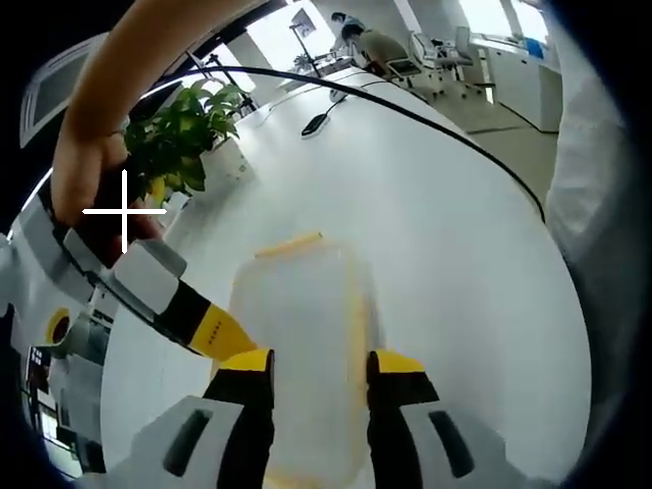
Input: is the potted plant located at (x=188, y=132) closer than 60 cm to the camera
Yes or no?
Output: yes
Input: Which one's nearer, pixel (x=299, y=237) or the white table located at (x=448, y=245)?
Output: the white table located at (x=448, y=245)
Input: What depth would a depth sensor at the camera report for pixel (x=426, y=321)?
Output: approximately 16.3 cm
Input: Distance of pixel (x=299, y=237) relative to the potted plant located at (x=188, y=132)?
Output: approximately 34.5 cm
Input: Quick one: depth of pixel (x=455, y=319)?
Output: approximately 15.1 cm
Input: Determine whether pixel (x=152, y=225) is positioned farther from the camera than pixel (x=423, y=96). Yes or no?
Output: no
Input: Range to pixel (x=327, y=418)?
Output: approximately 14.4 cm
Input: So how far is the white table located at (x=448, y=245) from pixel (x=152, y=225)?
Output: approximately 26.2 cm
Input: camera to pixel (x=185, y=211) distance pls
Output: approximately 62.0 cm
